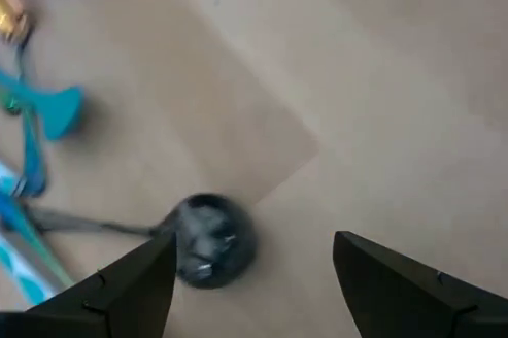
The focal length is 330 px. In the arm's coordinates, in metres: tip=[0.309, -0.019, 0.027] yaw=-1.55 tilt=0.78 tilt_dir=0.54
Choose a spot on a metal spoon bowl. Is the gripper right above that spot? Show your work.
Metal spoon bowl: at (212, 239)
Spot straight below the gripper: (278, 251)
Gap right in the image ≈ -0.021 m
Gap up in the image ≈ 0.004 m
Image right, in the arm's axes = (cos(yaw), sin(yaw)) = (cos(-1.55), sin(-1.55)) = (0.021, -1.000)
Image up, in the arm's axes = (-sin(yaw), cos(yaw)) = (1.000, 0.021)
Move = gap right × image right + gap up × image up = -0.021 × (0.021, -1.000) + 0.004 × (1.000, 0.021) = (0.004, 0.021) m
Goal = tip + move = (0.309, -0.019) + (0.004, 0.021) = (0.313, 0.002) m
Distance to move = √(0.004² + 0.021²) = 0.021 m
Lined up (within 0.02 m)? 0.021 ≥ 0.02, so no
